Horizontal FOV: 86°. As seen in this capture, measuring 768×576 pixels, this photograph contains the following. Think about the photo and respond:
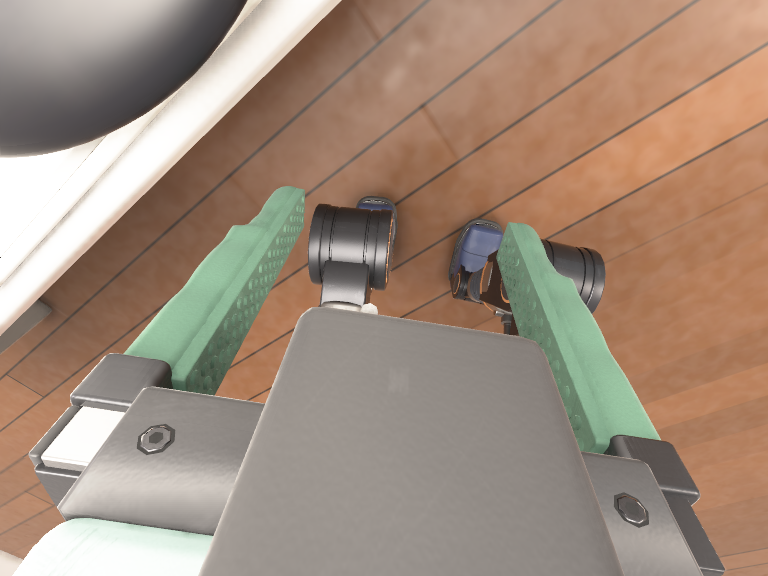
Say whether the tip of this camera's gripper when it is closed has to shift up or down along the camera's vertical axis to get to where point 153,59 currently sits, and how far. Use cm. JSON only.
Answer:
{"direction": "up", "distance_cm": 3.4}

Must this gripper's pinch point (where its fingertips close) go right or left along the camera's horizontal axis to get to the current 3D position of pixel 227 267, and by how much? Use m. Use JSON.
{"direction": "left", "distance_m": 0.050}

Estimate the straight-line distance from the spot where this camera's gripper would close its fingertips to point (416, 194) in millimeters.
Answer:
802

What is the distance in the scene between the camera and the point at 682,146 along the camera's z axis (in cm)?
84.2

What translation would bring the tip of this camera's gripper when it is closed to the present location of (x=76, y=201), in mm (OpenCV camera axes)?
(-140, -11, 10)

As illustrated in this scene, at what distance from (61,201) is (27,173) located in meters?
0.015

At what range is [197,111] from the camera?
163mm

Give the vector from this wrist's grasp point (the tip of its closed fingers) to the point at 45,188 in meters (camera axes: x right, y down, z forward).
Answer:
(-0.146, -0.015, 0.000)

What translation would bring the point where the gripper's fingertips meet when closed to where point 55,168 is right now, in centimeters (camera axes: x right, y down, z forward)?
(-13.8, -2.1, -0.4)

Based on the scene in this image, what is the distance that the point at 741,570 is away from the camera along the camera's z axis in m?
1.805

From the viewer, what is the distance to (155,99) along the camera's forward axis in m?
0.118

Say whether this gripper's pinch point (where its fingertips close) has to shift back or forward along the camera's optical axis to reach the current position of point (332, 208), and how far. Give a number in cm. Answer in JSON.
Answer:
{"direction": "forward", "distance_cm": 38.1}

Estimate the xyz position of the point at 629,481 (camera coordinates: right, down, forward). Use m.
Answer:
(0.037, 0.029, 0.062)

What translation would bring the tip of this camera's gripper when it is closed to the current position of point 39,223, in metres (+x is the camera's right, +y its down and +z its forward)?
(-0.158, -0.002, 0.012)

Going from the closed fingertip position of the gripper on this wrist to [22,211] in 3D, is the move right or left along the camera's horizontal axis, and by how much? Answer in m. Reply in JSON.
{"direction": "left", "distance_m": 0.161}

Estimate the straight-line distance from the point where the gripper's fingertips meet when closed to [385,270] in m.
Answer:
0.359

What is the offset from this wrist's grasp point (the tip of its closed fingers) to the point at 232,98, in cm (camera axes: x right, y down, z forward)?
(-7.0, -5.2, 0.2)

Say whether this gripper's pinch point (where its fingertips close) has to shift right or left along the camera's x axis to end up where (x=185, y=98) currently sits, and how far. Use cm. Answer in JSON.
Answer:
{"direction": "left", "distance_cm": 8.4}

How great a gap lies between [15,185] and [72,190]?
2.3 centimetres

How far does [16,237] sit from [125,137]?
0.078m
